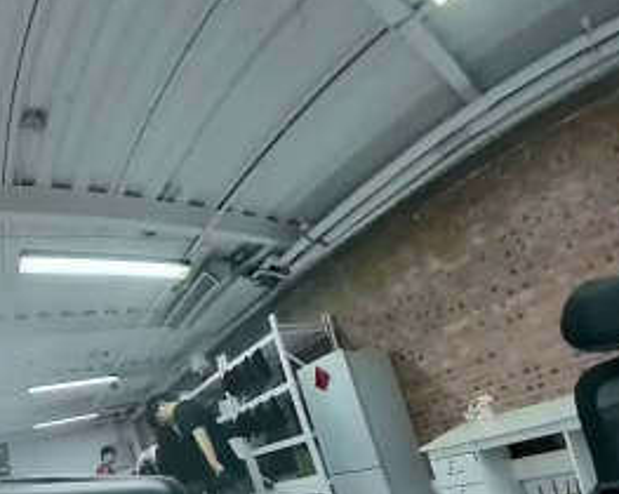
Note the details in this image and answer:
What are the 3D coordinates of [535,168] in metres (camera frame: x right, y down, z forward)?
(1.379, -0.579, 2.030)

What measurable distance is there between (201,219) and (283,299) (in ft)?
4.23

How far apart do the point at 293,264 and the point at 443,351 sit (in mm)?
1528

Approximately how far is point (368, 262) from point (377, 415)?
1252mm

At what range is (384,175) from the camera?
7.842 ft

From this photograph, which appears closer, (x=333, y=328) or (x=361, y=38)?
(x=361, y=38)

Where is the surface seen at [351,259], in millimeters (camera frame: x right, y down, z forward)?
(351, 102, 3028)

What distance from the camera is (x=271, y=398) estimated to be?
8.584 ft

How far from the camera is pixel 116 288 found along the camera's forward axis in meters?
3.38

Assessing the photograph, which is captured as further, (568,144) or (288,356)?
(288,356)

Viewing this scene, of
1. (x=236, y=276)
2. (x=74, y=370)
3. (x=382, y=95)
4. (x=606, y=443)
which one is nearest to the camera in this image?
(x=606, y=443)

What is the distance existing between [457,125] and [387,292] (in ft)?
4.29

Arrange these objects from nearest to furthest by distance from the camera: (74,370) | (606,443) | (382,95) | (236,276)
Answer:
(606,443), (382,95), (236,276), (74,370)

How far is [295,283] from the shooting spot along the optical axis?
3.53m

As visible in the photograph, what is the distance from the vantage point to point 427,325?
2.42 metres

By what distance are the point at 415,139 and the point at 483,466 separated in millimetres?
2323

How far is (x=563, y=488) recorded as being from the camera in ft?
4.59

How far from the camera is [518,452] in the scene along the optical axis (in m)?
1.71

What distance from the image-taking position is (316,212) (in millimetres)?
3269

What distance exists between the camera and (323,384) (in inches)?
90.85

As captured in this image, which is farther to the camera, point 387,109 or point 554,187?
point 387,109

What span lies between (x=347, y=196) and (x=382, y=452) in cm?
210.9

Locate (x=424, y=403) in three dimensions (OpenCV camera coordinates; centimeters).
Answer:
(83.1, 112.6, 231.9)
